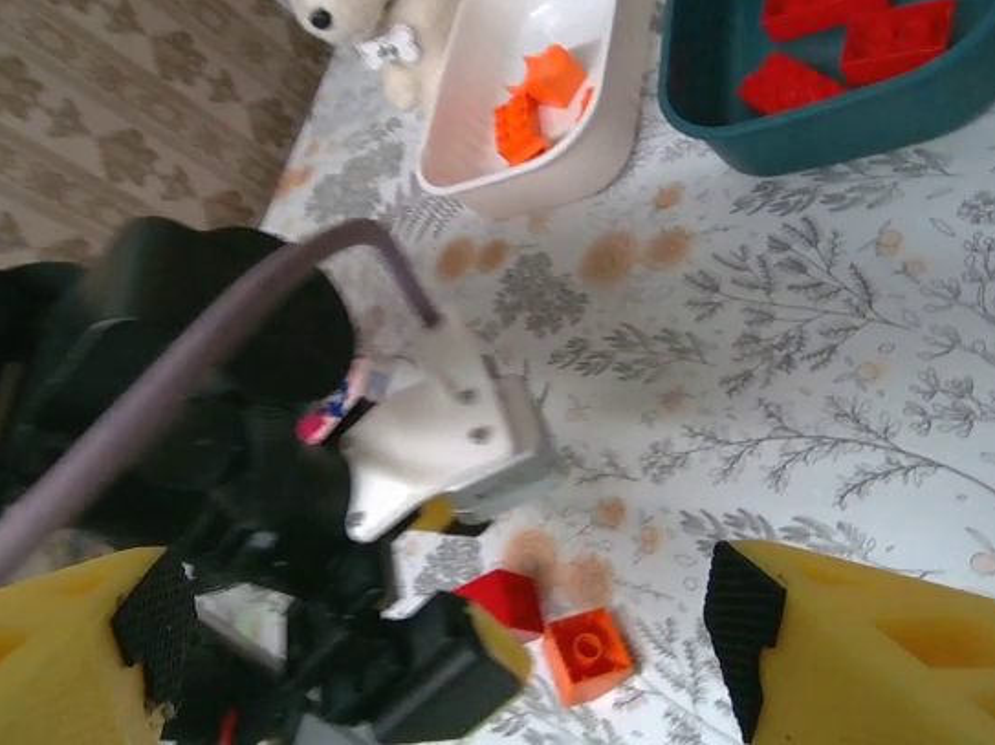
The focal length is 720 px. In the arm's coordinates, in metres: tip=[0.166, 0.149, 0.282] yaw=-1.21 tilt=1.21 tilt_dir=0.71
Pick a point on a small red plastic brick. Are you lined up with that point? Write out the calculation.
Small red plastic brick: pixel (895, 41)
Where the gripper would land if lowered straight down: (954, 725)
Gap right in the picture ≈ 0.096 m, ignoring height (the point only appears left of the landing spot because of the viewpoint)
Gap up in the picture ≈ 0.294 m
Picture right, in the arm's axes = (cos(yaw), sin(yaw)) = (cos(-1.21), sin(-1.21)) = (0.353, -0.936)
Picture up, in the arm's axes = (-sin(yaw), cos(yaw)) = (0.936, 0.353)
Move = gap right × picture right + gap up × picture up = 0.096 × (0.353, -0.936) + 0.294 × (0.936, 0.353) = (0.309, 0.014) m
Goal = tip + move = (0.166, 0.149) + (0.309, 0.014) = (0.475, 0.163) m
Length of the move = √(0.309² + 0.014²) = 0.309 m
Lined up (within 0.02 m)? 0.309 ≥ 0.02, so no
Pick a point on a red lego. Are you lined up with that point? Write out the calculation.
Red lego: pixel (506, 593)
Where the gripper would land if lowered straight down: (954, 725)
Gap right in the picture ≈ -0.175 m
Gap up in the picture ≈ 0.072 m
Picture right, in the arm's axes = (cos(yaw), sin(yaw)) = (cos(-1.21), sin(-1.21)) = (0.353, -0.936)
Picture up, in the arm's axes = (-sin(yaw), cos(yaw)) = (0.936, 0.353)
Move = gap right × picture right + gap up × picture up = -0.175 × (0.353, -0.936) + 0.072 × (0.936, 0.353) = (0.006, 0.189) m
Goal = tip + move = (0.166, 0.149) + (0.006, 0.189) = (0.172, 0.338) m
Length of the move = √(0.006² + 0.189²) = 0.189 m
Lined up (within 0.02 m)? 0.189 ≥ 0.02, so no
